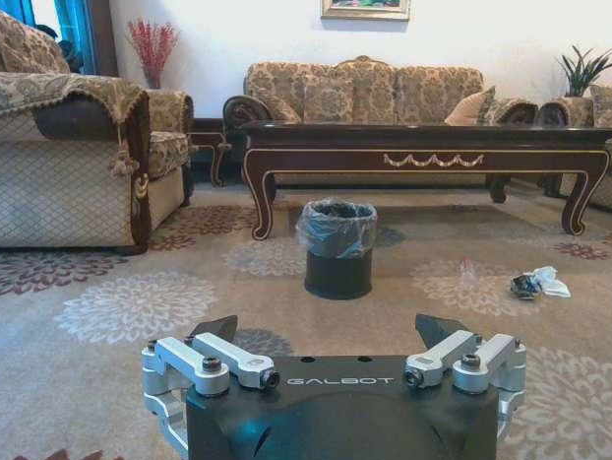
> is the camera less than 6.6m away from point (302, 185)
(A) Yes
(B) No
(A) Yes
> Taking depth into account, what's the distance between point (92, 338) and point (485, 196)?
(A) 2.6m
(B) 4.6m
(C) 0.8m
(D) 1.5m
(A) 2.6m
> Estimate how far point (209, 315) lies from point (554, 184) in the physical scene.
(A) 1.6m
(B) 4.6m
(C) 2.7m
(D) 7.8m
(C) 2.7m
> Let me know the depth of point (209, 315).
(A) 0.6m
(B) 1.1m
(B) 1.1m
> Give the 3D distance separating point (457, 98) and point (302, 185).
(A) 3.4m
(B) 7.0m
(C) 1.6m
(C) 1.6m
> Point (27, 244): more than 3m from the lens or not?
(A) No
(B) Yes
(A) No
> i need the depth for point (485, 196)
(A) 2.8m
(B) 4.9m
(A) 2.8m
> Could you check if point (554, 184) is closer to the camera than 1m?
(A) Yes
(B) No
(B) No
